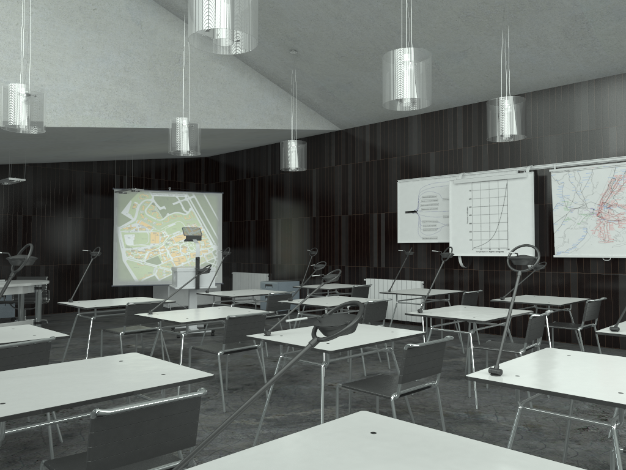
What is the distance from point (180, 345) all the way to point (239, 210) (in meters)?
5.09

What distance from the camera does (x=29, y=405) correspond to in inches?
71.3

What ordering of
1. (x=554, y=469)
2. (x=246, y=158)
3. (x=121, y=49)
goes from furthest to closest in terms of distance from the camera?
(x=246, y=158)
(x=121, y=49)
(x=554, y=469)

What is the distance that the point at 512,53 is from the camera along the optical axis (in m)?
6.51

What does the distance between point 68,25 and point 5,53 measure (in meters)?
0.81

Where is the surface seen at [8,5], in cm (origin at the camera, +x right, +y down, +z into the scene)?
(-321, -242, 571)

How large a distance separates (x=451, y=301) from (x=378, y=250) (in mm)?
1512

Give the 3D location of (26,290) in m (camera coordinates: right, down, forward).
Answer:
(-3.65, 0.71, 6.92)

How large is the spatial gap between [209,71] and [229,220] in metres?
4.51

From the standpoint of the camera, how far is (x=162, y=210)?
33.7ft

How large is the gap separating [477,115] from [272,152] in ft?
14.2

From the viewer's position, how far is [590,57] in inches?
247

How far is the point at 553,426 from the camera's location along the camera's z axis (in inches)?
142

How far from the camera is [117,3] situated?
6.60 m

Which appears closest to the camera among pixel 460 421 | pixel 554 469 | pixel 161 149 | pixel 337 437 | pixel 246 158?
pixel 554 469

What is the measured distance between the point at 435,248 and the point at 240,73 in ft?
12.7

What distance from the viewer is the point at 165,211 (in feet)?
33.7

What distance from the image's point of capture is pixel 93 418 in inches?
64.6

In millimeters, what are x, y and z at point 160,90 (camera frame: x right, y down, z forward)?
(-1952, -1850, 6938)

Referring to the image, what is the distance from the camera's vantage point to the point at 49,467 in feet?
6.31

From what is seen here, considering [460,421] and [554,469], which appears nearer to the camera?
[554,469]

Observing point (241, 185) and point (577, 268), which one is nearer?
point (577, 268)

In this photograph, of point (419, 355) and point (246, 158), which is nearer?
point (419, 355)
